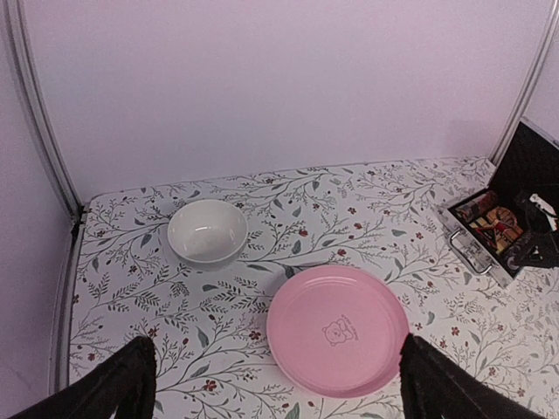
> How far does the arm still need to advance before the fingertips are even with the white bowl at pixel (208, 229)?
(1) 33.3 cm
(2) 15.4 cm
1
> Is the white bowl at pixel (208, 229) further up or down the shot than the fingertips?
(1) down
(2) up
2
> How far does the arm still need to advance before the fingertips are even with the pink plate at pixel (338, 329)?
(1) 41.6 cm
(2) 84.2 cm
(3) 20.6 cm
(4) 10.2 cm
3
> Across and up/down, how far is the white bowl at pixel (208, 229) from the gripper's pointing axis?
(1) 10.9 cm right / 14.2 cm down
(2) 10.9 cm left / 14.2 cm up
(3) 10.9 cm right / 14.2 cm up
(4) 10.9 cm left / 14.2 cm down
4
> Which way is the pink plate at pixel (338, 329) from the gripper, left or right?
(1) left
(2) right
2
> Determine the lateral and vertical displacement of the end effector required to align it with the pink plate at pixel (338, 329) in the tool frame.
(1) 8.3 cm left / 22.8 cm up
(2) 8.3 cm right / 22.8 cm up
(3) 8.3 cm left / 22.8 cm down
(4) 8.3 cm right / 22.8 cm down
4
